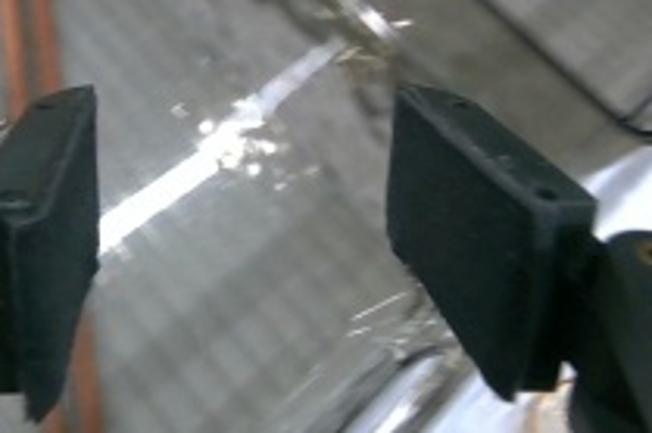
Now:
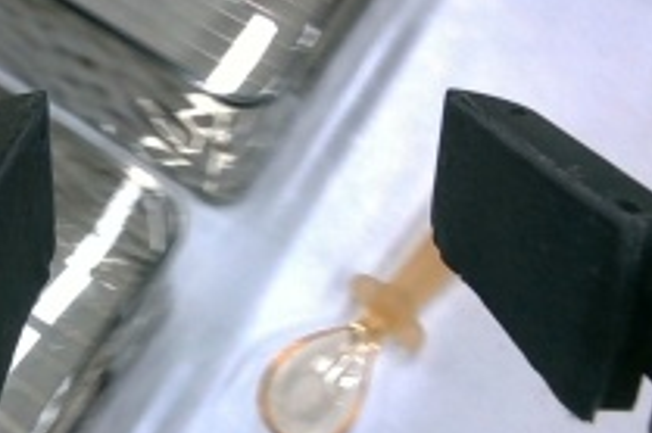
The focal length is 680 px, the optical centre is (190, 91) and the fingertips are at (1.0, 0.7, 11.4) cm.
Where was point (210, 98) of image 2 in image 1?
[605, 114]
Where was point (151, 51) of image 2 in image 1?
[538, 45]
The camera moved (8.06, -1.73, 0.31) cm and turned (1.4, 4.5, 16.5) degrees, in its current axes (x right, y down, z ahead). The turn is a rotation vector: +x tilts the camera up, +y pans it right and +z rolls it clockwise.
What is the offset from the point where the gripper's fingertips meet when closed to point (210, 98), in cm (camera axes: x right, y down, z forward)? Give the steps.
In image 1: (605, 114)
Lens distortion: small
Corrected for the turn = (605, 114) rotated by (-1.4, -4.5, -16.5) degrees = (528, 23)
Parallax in x = 528 - 210 = 318 px
Pixels from centre = 528 - 190 = 338 px
Depth = (focal length * move right - pixels from centre * move ahead) / parallax = (680 * 8.06 - 338 * 0.31) / 318 = (5480.8 - 104.78) / 318 = 5376.02 / 318 = 16.9 cm
Right of the camera = (x - centre x) * depth / focal length = (210 - 190) * 16.9 / 680 = 0.5 cm
Down from the camera = (y - centre y) * depth / focal length = (98 - 91) * 16.9 / 680 = 0.2 cm
From the fingertips = (right, down, depth) - fingertips = (0.5, 0.2, 16.9) - (1.0, 0.7, 11.4) = (-0.5, -0.5, 5.5) cm
Would closing now pinch that exact spot? no
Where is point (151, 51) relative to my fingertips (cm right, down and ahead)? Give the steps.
In image 1: (538, 45)
Lens distortion: small
Corrected for the turn = (538, 45) rotated by (-1.4, -4.5, -16.5) degrees = (449, -23)
Parallax in x = 449 - 151 = 298 px
Pixels from centre = 449 - 190 = 259 px
Depth = (focal length * move right - pixels from centre * move ahead) / parallax = (680 * 8.06 - 259 * 0.31) / 298 = (5480.8 - 80.29) / 298 = 5400.51 / 298 = 18.1 cm
Right of the camera = (x - centre x) * depth / focal length = (151 - 190) * 18.1 / 680 = -1.0 cm
Down from the camera = (y - centre y) * depth / focal length = (51 - 91) * 18.1 / 680 = -1.1 cm
From the fingertips = (right, down, depth) - fingertips = (-1.0, -1.1, 18.1) - (1.0, 0.7, 11.4) = (-2.0, -1.8, 6.7) cm
Would closing now pinch that exact spot? no
